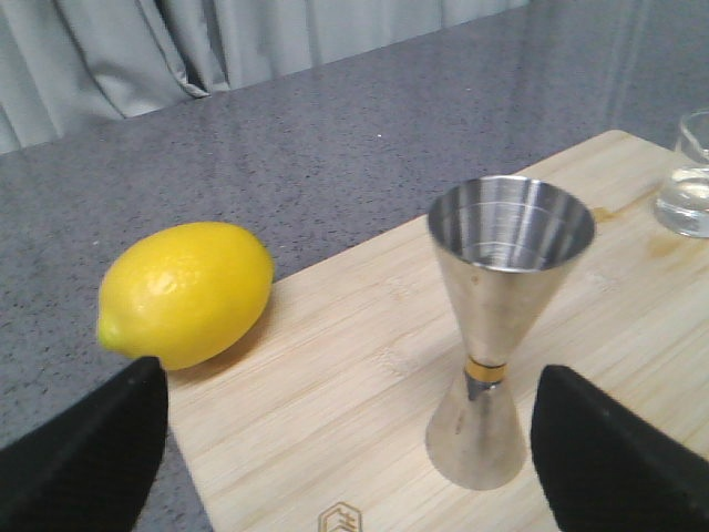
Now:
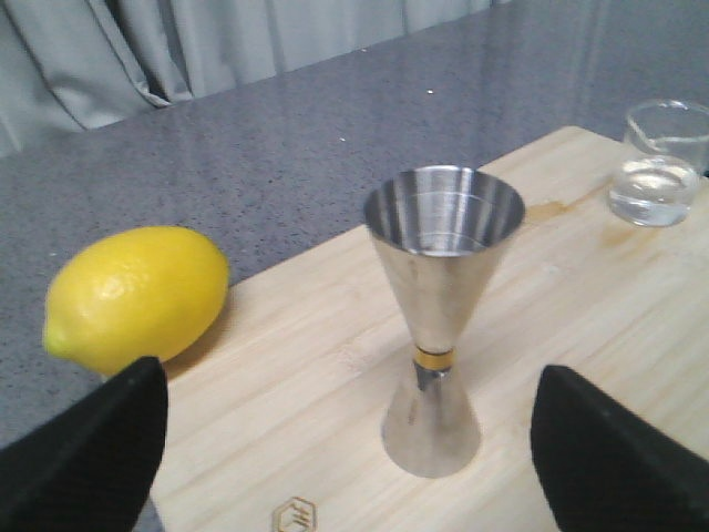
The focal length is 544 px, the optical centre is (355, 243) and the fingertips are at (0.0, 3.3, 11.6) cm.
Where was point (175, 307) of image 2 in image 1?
[224, 304]
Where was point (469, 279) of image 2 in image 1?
[532, 296]
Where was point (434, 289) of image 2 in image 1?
[496, 304]
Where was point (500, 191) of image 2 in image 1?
[569, 206]
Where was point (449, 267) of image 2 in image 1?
[514, 283]
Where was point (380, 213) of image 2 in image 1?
[442, 221]
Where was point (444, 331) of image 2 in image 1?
[500, 345]
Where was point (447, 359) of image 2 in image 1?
[499, 372]
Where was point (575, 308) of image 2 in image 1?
[621, 321]
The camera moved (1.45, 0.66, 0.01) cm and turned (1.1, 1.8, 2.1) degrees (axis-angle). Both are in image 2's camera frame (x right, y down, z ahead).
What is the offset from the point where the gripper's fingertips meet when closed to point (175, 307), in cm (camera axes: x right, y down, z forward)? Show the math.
In image 1: (224, 304)
Lens distortion: small
Without the rotation = (224, 304) rotated by (-1.1, -1.8, -2.1) degrees = (208, 320)
Disparity in x = 208 - 175 = 33 px
Pixels from centre = 208 - 355 = -147 px
Depth = (focal length * move right - pixels from centre * move ahead) / disparity = (544 * 1.45 - (-147) * 0.01) / 33 = (788.8 - (-1.47)) / 33 = 790.27 / 33 = 23.9 cm
Right of the camera = (x - centre x) * depth / focal length = (175 - 355) * 23.9 / 544 = -7.9 cm
Down from the camera = (y - centre y) * depth / focal length = (307 - 243) * 23.9 / 544 = 2.8 cm
From the fingertips = (right, down, depth) - fingertips = (-7.9, 2.8, 23.9) - (0.0, 3.3, 11.6) = (-7.9, -0.5, 12.3) cm
Would the fingertips close on that exact spot? no
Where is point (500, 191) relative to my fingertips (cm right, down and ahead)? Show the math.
In image 1: (569, 206)
Lens distortion: small
Without the rotation = (569, 206) rotated by (-1.1, -1.8, -2.1) degrees = (548, 209)
Disparity in x = 548 - 500 = 48 px
Pixels from centre = 548 - 355 = 193 px
Depth = (focal length * move right - pixels from centre * move ahead) / disparity = (544 * 1.45 - 193 * 0.01) / 48 = (788.8 - 1.93) / 48 = 786.87 / 48 = 16.4 cm
Right of the camera = (x - centre x) * depth / focal length = (500 - 355) * 16.4 / 544 = 4.4 cm
Down from the camera = (y - centre y) * depth / focal length = (191 - 243) * 16.4 / 544 = -1.6 cm
From the fingertips = (right, down, depth) - fingertips = (4.4, -1.6, 16.4) - (0.0, 3.3, 11.6) = (4.4, -4.9, 4.8) cm
Would the fingertips close on that exact spot? no
